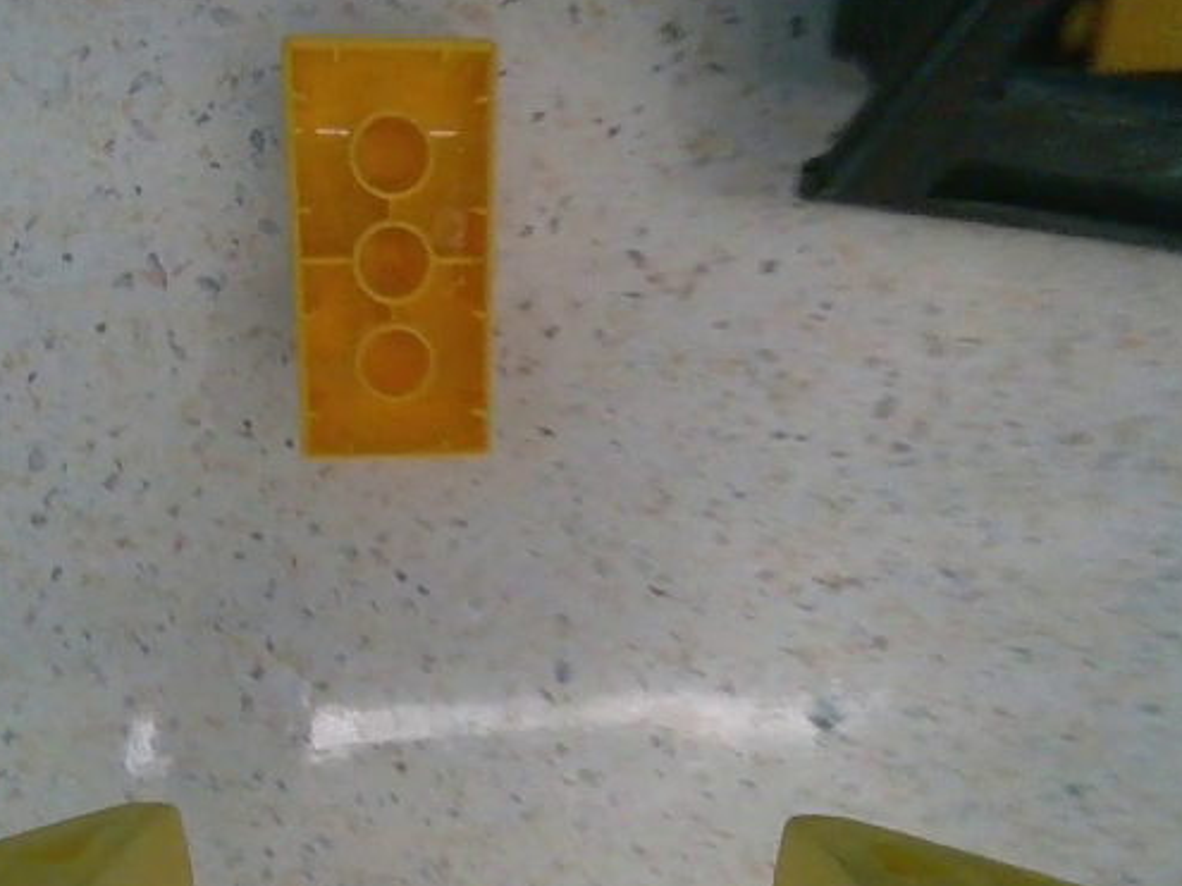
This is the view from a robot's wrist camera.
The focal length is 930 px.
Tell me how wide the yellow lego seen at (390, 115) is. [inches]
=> 1.2 inches.
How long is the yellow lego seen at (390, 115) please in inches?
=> 2.5 inches.
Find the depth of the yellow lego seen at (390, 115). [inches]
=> 5.5 inches.
